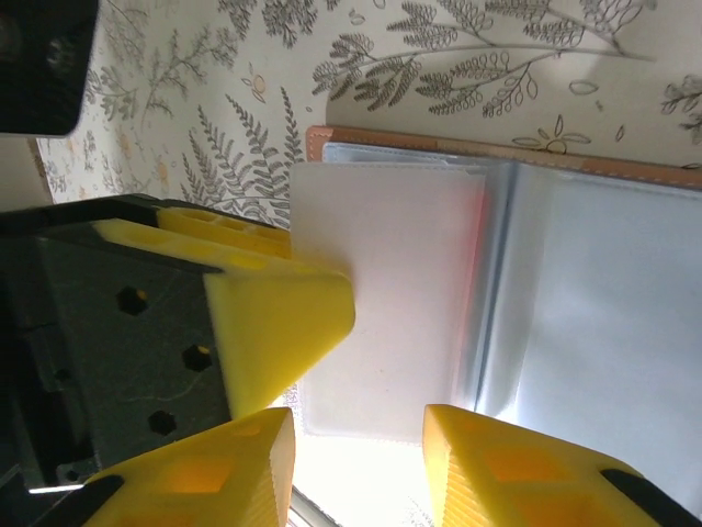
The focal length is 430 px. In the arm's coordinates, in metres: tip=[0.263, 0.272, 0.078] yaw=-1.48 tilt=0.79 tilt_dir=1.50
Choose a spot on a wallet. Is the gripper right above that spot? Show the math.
Wallet: at (528, 282)
Where the gripper would land: (487, 334)
Gap right in the picture ≈ 0.011 m
Gap up in the picture ≈ 0.020 m
Picture right, in the arm's axes = (cos(yaw), sin(yaw)) = (cos(-1.48), sin(-1.48)) = (0.091, -0.996)
Picture up, in the arm's axes = (-sin(yaw), cos(yaw)) = (0.996, 0.091)
Move = gap right × picture right + gap up × picture up = 0.011 × (0.091, -0.996) + 0.020 × (0.996, 0.091) = (0.021, -0.009) m
New position = tip + move = (0.263, 0.272) + (0.021, -0.009) = (0.284, 0.263) m
Length of the move = √(0.021² + (-0.009)²) = 0.023 m
Lined up (within 0.02 m)? 0.023 ≥ 0.02, so no
